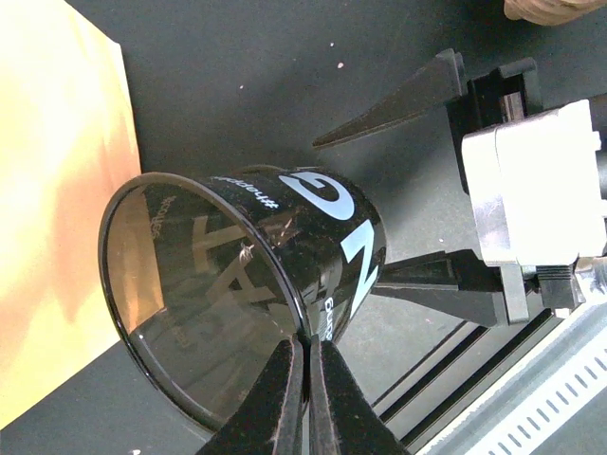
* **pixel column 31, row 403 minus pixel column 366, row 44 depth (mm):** -140
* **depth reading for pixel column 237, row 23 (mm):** 288
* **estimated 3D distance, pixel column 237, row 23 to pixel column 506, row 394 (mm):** 380
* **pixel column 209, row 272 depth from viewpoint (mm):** 161
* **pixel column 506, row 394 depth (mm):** 317
